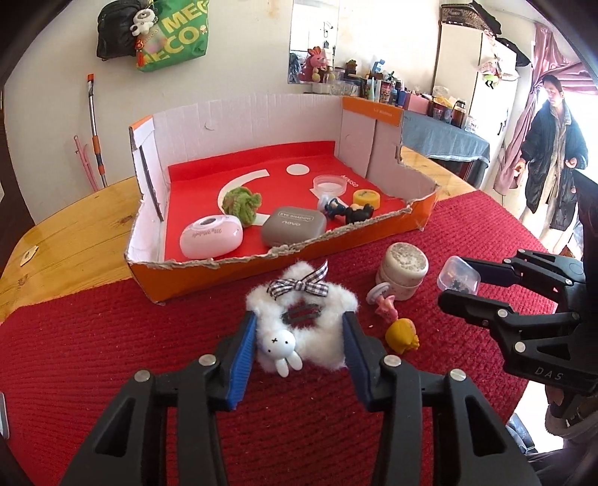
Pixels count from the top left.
Q: What is the depth value of the surface at (399, 409)? No need to be exact. Don't use digits.
A: Five centimetres
Q: Who's closer to the camera, the surface at (375, 439) or the surface at (133, 244)?
A: The surface at (375, 439)
Q: What's the depth of the surface at (126, 148) in this frame? No need to be exact. Don't use digits.
A: Eighty-three centimetres
Q: The surface at (392, 196) — depth? No need to be exact. Don't use digits.
A: Twenty-six centimetres
